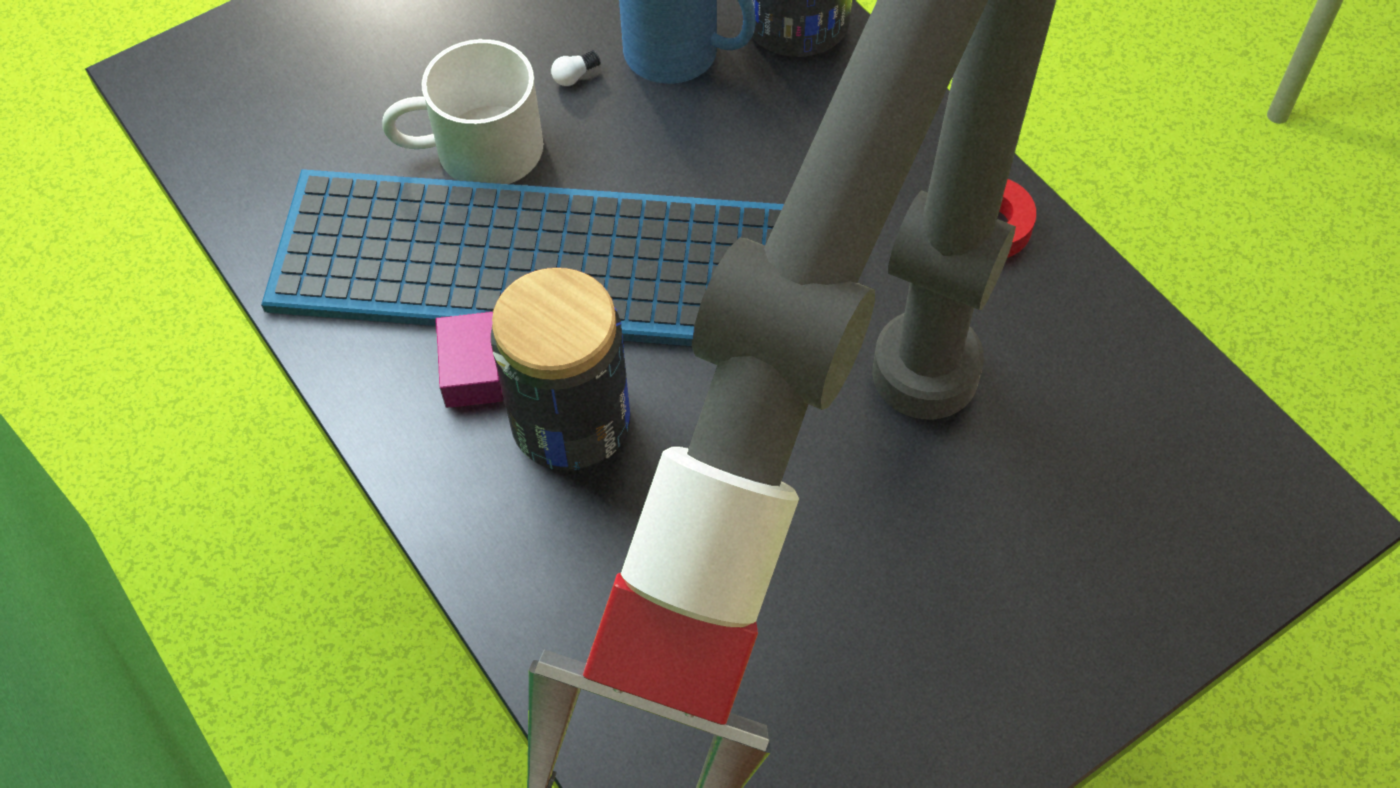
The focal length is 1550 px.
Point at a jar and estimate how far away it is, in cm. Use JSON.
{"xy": [561, 368], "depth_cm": 98.0}
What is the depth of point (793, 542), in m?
1.063
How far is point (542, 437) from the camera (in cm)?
105.1
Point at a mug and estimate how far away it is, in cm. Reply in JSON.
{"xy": [477, 95], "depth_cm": 125.2}
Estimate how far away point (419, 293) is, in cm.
115.4
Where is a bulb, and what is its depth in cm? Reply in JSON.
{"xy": [574, 67], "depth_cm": 126.4}
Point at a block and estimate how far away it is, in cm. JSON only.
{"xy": [467, 360], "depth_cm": 110.8}
